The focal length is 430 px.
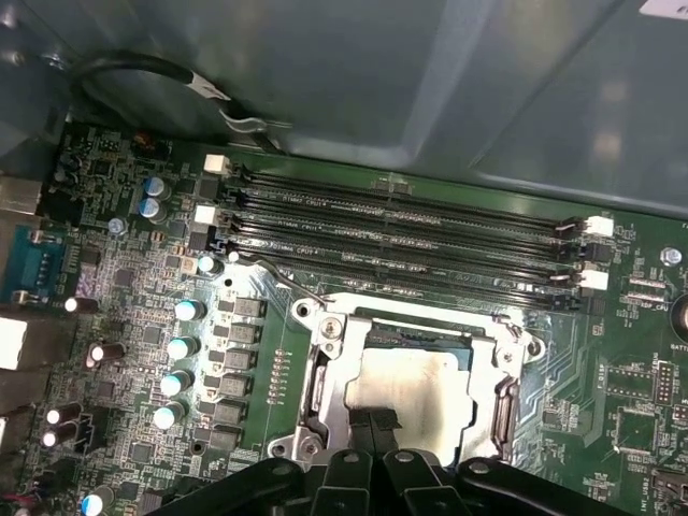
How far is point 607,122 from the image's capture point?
11.7cm

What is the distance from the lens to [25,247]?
16.8 cm

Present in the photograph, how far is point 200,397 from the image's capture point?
0.17 metres

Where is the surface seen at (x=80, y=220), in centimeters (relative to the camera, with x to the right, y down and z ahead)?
(-11.0, -1.8, 17.8)

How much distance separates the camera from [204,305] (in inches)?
6.87

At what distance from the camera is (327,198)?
0.580 feet

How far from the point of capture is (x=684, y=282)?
176mm

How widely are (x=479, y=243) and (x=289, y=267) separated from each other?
0.258 feet

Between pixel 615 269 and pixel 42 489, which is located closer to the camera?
pixel 42 489

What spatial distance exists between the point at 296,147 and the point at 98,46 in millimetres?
78

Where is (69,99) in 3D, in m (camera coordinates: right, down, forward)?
(-0.094, -0.056, 0.145)

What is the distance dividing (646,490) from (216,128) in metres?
0.22

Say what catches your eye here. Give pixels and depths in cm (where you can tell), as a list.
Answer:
- cpu cover (323, 370): 16.4 cm
- thin wire locking lever (275, 273)
- grey case wall (376, 86): 12.5 cm

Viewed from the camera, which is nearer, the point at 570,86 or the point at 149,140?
the point at 570,86

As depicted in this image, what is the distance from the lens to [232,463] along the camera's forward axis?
0.17 m

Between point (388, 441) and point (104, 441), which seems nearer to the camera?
point (388, 441)

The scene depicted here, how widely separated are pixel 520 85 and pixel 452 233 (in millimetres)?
76

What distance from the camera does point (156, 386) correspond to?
17.1cm
